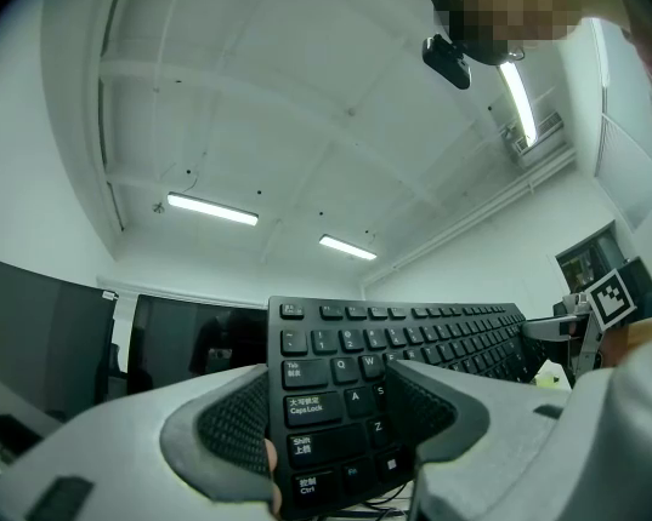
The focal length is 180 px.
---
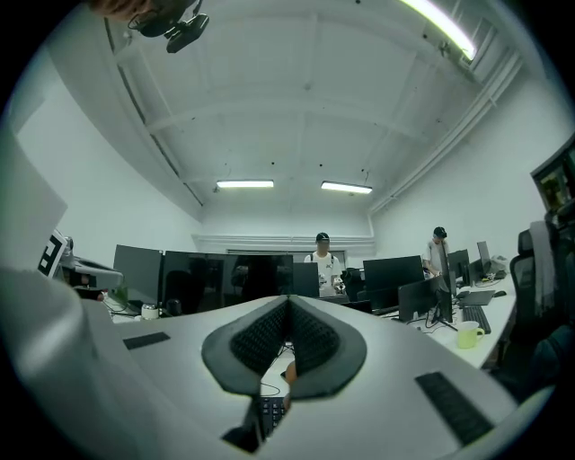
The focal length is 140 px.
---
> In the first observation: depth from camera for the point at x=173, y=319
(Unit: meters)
0.20 meters
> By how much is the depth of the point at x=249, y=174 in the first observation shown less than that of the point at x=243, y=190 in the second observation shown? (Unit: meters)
1.18 meters
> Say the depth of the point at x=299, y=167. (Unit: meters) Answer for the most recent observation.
2.98 meters
